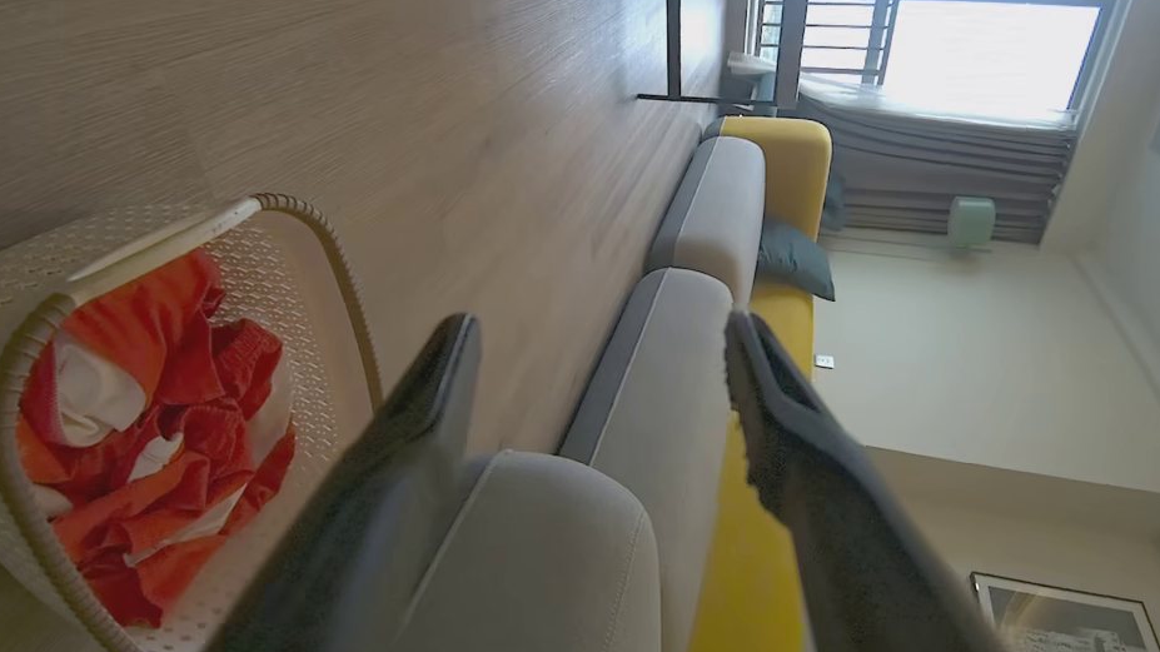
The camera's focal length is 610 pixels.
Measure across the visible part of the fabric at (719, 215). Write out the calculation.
Real span ≈ 34.9 cm
Endpoints: (673, 197), (758, 230)
Apparent span = √((758 - 673)² + (230 - 197)²) = 91 px
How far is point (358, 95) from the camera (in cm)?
67.4
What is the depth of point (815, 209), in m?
3.02
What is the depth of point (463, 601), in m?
0.66
